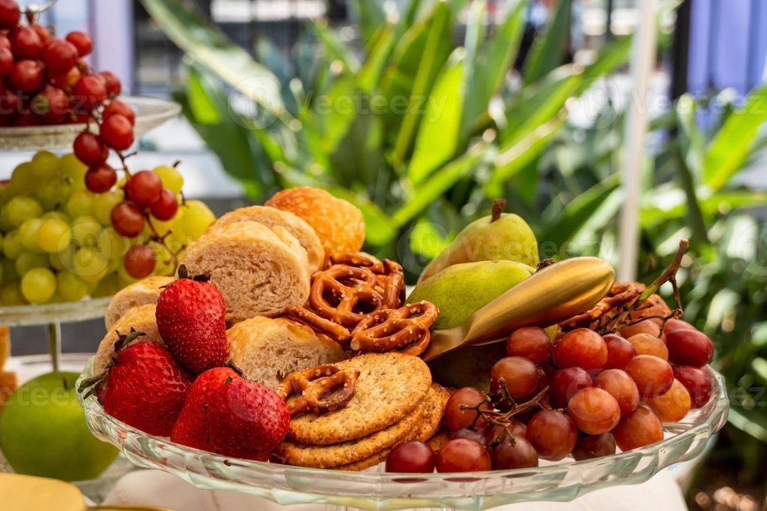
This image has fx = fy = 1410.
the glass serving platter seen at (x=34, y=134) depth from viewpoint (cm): 82
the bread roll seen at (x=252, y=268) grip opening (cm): 6
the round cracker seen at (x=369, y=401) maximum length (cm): 7
